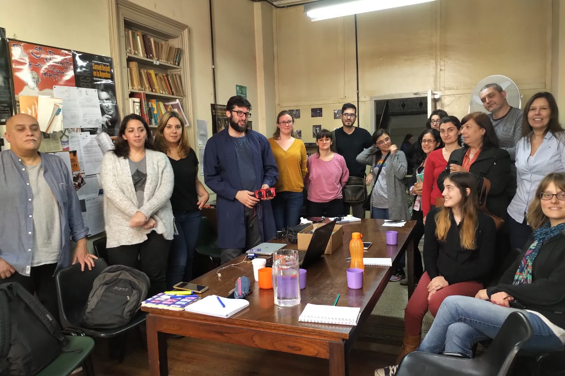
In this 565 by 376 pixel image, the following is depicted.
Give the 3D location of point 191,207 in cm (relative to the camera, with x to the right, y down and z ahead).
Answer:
(-69, 15, 308)

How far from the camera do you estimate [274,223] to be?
3.37 m

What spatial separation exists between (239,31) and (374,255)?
13.7 ft

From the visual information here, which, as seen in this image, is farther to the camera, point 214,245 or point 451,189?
point 214,245

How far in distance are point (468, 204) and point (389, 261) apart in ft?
1.87

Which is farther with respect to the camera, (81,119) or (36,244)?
(81,119)

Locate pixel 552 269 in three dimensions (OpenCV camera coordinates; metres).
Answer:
(1.16, 0.35, 1.76)

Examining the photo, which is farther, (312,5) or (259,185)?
(312,5)

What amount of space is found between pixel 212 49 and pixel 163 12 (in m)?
0.86

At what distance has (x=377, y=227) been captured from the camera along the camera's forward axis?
9.53 ft

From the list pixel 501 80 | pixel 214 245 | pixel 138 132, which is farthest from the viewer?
pixel 501 80

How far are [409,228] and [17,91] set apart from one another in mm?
2754

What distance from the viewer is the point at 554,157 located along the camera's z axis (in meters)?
2.49

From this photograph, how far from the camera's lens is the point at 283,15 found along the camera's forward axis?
611cm

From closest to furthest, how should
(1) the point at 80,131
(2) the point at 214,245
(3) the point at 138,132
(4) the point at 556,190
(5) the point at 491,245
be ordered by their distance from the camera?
(4) the point at 556,190, (5) the point at 491,245, (3) the point at 138,132, (1) the point at 80,131, (2) the point at 214,245

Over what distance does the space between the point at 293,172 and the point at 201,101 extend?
5.36 feet

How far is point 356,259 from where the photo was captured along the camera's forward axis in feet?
6.42

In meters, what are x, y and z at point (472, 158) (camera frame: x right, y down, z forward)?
(1.31, -0.20, 2.80)

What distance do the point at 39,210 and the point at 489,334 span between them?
2345 mm

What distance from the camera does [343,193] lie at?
3971mm

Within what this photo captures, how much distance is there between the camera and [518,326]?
1.33 metres

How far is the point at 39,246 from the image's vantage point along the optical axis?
88.4 inches

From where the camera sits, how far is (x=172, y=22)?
419cm
